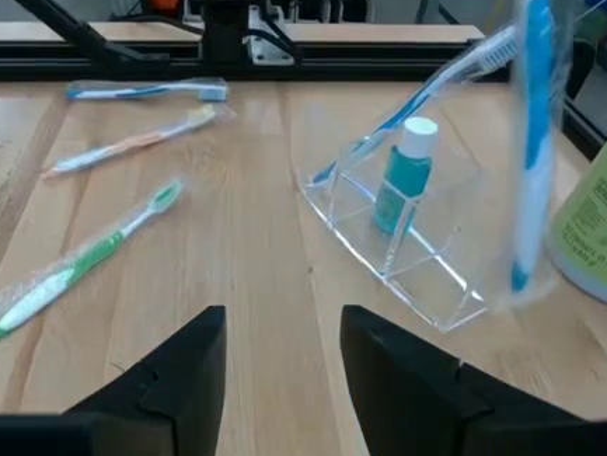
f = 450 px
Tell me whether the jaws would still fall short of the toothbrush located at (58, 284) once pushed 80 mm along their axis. yep
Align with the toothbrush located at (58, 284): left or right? left
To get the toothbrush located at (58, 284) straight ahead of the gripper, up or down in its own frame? down
